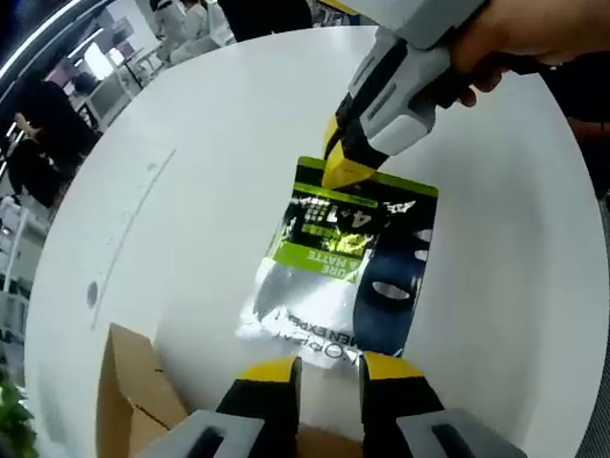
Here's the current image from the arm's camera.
Prompt: Depth of the point at [267, 141] from the viewer?
1: 46.1 cm
2: 80.6 cm
3: 26.4 cm
Response: 3

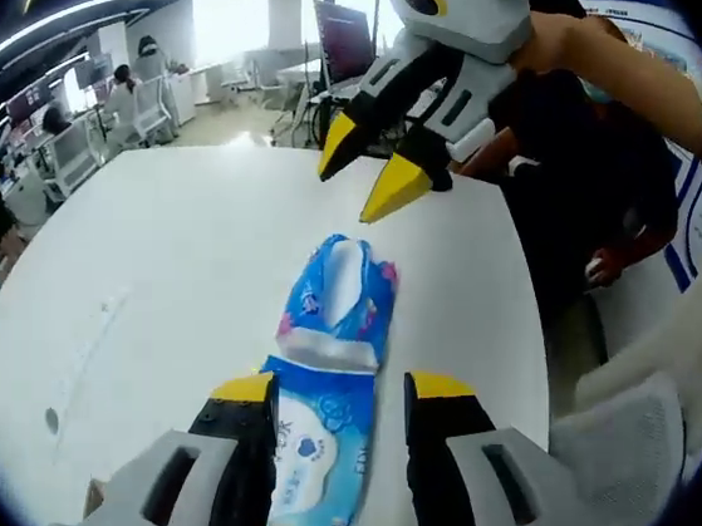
Prompt: Depth of the point at [461, 156] from the viewer?
1: 12.8 cm
2: 6.7 cm
Response: 1

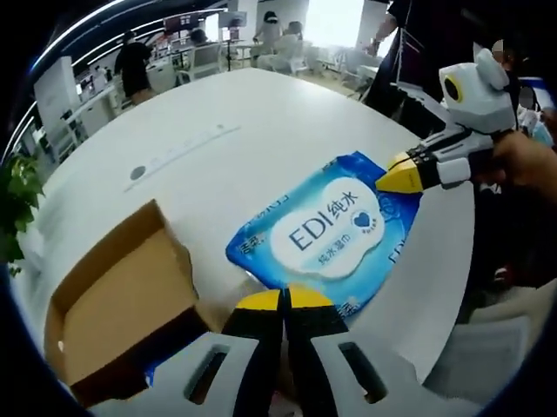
Prompt: Depth of the point at [325, 250] from the viewer?
1: 7.1 cm
2: 3.7 cm
3: 13.8 cm
Response: 3

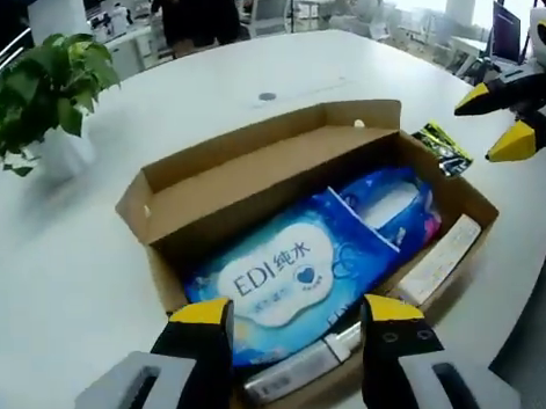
Prompt: Depth of the point at [368, 309] from the viewer?
1: 9.8 cm
2: 30.2 cm
3: 17.2 cm
4: 5.6 cm
Response: 1

